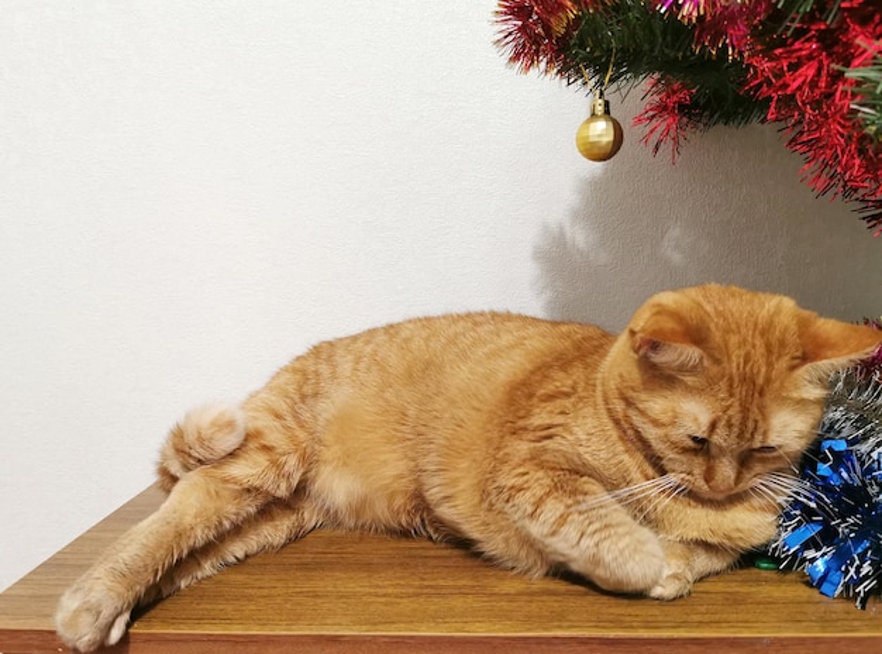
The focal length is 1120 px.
| the gold ornament ball at (599, 133) grasp width (metres) | 0.028 |
| sensor-to-gold ornament ball at (599, 133) distance (metres) | 0.698 |
